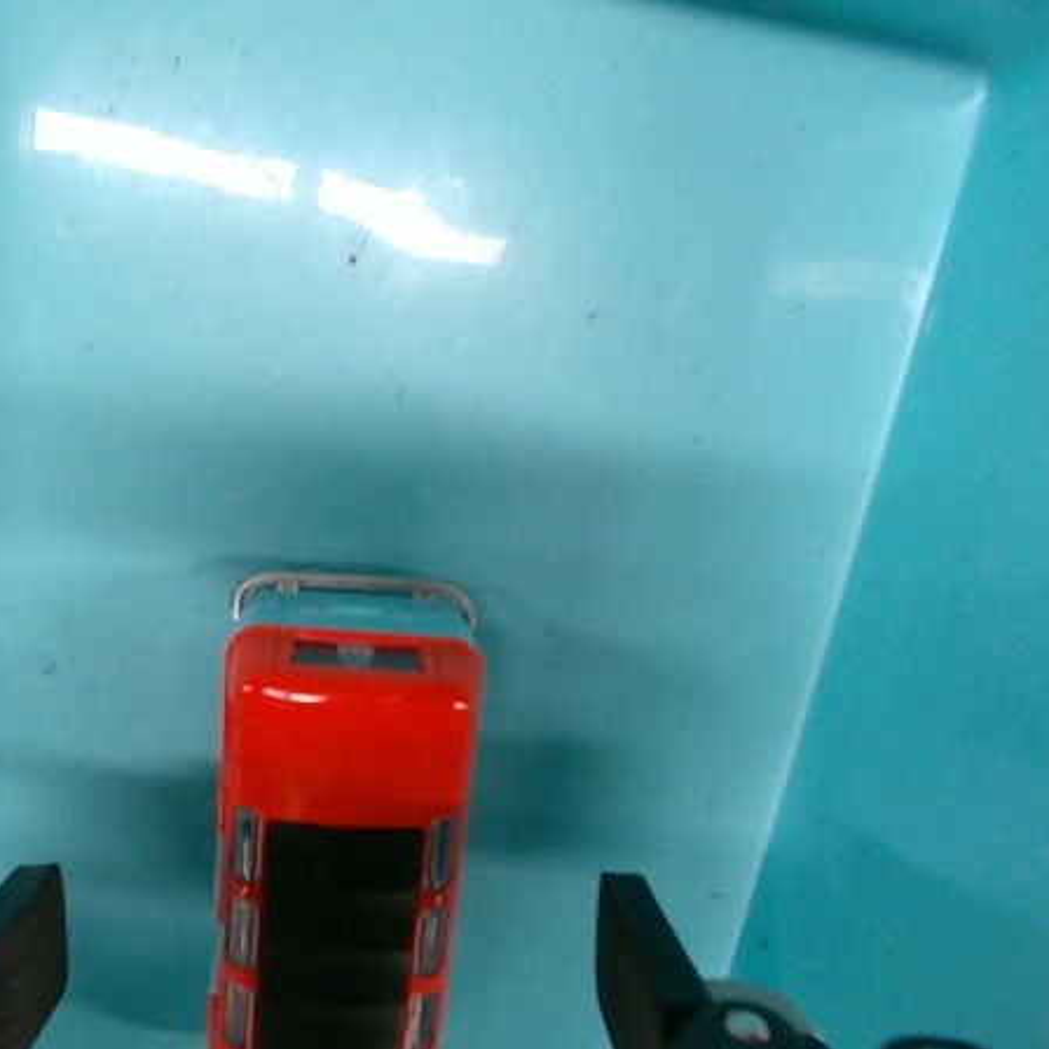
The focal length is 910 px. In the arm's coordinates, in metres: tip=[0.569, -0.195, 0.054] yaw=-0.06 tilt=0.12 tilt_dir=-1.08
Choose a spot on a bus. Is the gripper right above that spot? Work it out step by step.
Bus: pixel (350, 797)
Where the gripper would land: (339, 895)
Offset right in the picture: about 0.002 m
Offset up in the picture: about 0.021 m
Picture right, in the arm's axes = (cos(yaw), sin(yaw)) = (cos(-0.06), sin(-0.06)) = (0.998, -0.060)
Picture up, in the arm's axes = (-sin(yaw), cos(yaw)) = (0.060, 0.998)
Move = offset right * picture right + offset up * picture up = 0.002 * (0.998, -0.060) + 0.021 * (0.060, 0.998) = (0.003, 0.021) m
New position = tip + move = (0.569, -0.195) + (0.003, 0.021) = (0.572, -0.174) m
Distance to move = sqrt(0.003^2 + 0.021^2) = 0.021 m
Lined up (within 0.02 m)? 0.021 >= 0.02, so no
